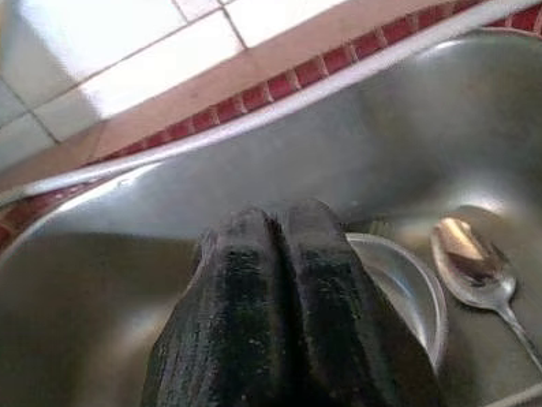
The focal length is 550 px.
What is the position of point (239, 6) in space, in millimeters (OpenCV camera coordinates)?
(-23, -142, 392)

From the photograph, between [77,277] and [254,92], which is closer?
[254,92]

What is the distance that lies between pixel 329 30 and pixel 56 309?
0.946 ft

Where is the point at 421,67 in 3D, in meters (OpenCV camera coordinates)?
(0.083, -0.076, 0.312)

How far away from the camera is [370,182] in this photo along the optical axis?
14.64 inches

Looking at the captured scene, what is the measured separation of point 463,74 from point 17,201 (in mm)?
330

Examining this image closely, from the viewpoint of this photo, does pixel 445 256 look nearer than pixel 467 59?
No

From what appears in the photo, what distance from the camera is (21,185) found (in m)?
0.436

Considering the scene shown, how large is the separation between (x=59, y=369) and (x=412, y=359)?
40.4 centimetres

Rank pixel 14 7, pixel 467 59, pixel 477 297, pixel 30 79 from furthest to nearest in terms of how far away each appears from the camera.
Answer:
1. pixel 30 79
2. pixel 14 7
3. pixel 477 297
4. pixel 467 59

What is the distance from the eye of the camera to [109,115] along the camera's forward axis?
1.464ft

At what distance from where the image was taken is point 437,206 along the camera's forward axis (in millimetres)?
375

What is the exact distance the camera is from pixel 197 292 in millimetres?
71

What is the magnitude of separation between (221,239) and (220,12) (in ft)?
1.141

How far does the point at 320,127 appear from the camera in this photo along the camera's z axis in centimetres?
34.5

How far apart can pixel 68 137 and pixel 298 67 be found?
0.223 metres

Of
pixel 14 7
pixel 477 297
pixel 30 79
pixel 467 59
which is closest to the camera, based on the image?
pixel 467 59

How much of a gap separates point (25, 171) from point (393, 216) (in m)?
0.303

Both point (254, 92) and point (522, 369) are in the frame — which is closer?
point (522, 369)

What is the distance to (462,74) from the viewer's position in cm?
30.7

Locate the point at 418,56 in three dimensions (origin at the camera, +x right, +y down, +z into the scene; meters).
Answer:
(0.081, -0.081, 0.310)

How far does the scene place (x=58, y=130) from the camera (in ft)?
1.494

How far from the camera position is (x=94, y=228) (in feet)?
1.321
